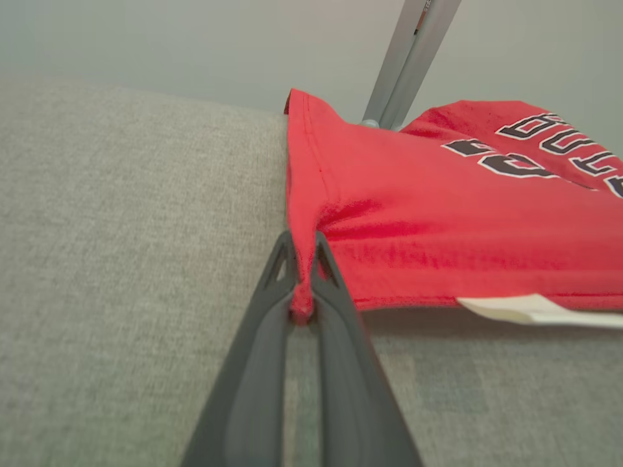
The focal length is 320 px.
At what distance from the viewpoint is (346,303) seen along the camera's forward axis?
77 millimetres

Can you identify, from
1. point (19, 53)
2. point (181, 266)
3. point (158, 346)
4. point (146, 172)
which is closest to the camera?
point (158, 346)

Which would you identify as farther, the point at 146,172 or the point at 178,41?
the point at 178,41

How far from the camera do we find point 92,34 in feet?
1.310

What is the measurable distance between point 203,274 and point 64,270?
5.2cm

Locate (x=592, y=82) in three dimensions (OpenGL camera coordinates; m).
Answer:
(0.468, 0.251, -0.522)

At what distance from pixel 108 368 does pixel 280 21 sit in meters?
0.466

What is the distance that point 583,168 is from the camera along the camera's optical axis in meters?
0.214

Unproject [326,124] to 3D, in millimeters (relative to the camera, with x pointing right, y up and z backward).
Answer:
(10, 71, -205)

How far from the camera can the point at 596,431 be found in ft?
0.388

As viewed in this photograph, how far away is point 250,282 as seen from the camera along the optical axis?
0.418ft

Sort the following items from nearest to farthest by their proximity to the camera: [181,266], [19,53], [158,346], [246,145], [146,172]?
[158,346] → [181,266] → [146,172] → [246,145] → [19,53]

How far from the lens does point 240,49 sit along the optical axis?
17.30 inches

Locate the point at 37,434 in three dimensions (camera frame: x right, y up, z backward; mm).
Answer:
(-75, -56, -80)

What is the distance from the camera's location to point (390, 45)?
1.504ft

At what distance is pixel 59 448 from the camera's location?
0.261ft

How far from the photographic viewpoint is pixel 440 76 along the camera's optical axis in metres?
0.500

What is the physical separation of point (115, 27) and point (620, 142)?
89.9 centimetres

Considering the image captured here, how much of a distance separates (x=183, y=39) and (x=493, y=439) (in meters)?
0.522

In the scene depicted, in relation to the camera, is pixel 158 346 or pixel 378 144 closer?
pixel 158 346

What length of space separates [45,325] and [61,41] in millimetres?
501

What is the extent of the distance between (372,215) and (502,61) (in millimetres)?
502

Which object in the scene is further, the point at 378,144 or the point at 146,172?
the point at 378,144
